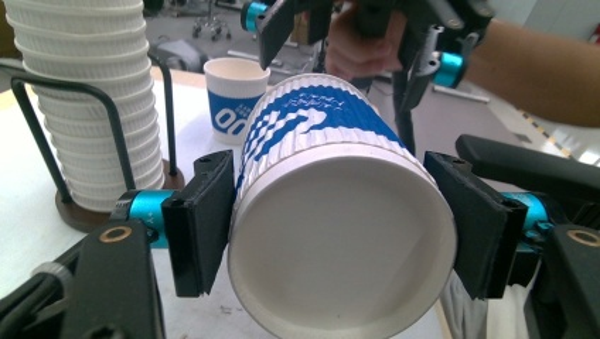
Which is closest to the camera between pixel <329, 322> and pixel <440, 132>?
Pixel <329, 322>

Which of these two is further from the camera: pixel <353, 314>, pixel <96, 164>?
Pixel <96, 164>

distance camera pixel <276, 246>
7.5 cm

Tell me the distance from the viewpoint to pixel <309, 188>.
6.8 cm

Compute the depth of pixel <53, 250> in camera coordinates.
23.7 cm

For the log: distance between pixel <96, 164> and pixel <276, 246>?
21.9 cm

